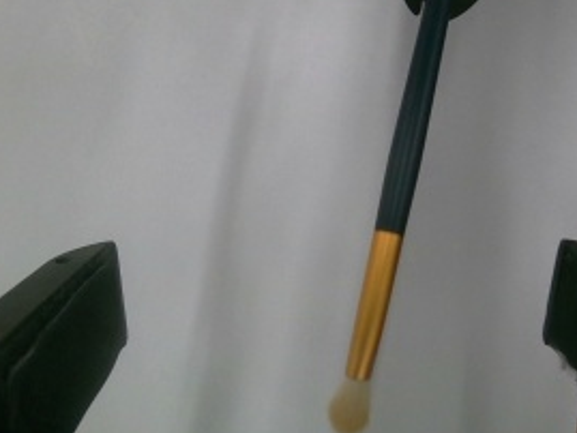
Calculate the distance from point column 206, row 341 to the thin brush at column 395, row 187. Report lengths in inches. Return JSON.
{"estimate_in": 3.8}
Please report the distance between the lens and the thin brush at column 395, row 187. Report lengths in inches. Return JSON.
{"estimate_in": 4.4}
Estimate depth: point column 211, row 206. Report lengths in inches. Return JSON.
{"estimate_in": 7.2}
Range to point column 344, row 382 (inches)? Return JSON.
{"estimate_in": 6.7}
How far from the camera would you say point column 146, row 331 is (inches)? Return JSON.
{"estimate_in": 6.7}
